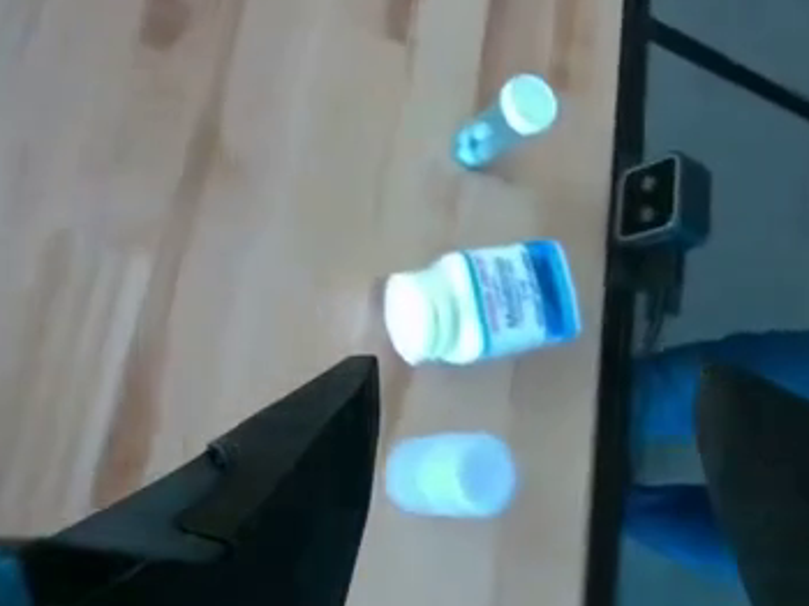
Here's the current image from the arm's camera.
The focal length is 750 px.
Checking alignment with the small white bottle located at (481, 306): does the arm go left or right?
The small white bottle located at (481, 306)? left.

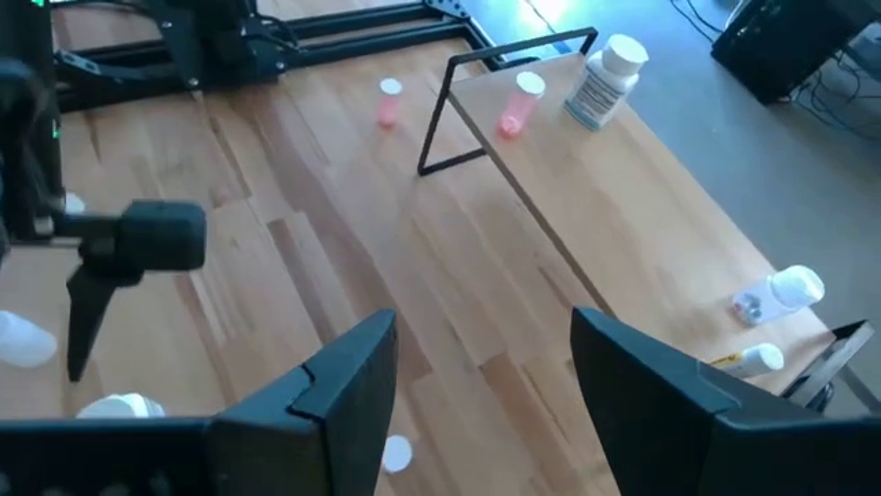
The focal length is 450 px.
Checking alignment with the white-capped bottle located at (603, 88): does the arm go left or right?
The white-capped bottle located at (603, 88)? right.

